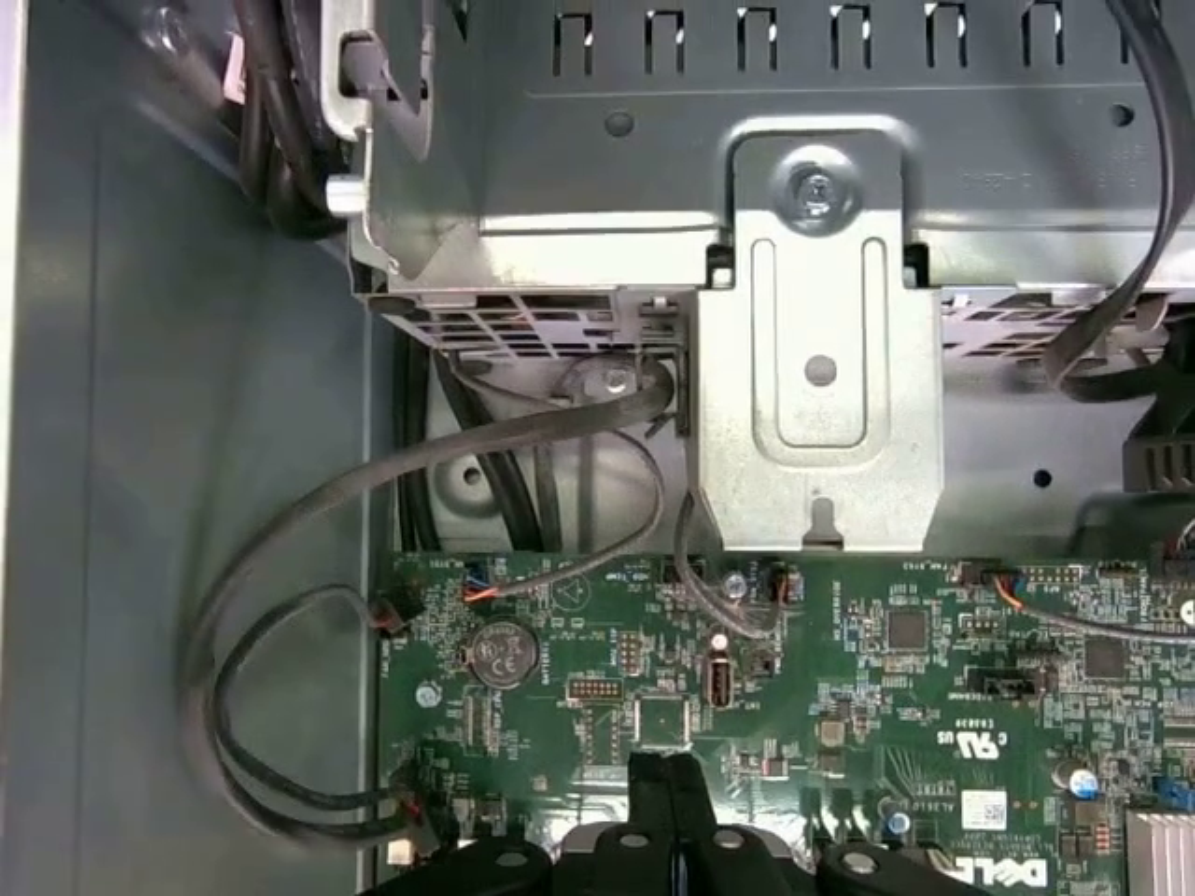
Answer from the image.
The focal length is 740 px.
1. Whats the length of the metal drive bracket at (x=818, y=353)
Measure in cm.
8.1
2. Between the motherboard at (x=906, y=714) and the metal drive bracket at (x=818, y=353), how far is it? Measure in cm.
13.4
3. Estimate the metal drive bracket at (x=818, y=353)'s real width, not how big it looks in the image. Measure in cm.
4.8
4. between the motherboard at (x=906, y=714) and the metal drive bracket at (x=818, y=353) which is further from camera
motherboard
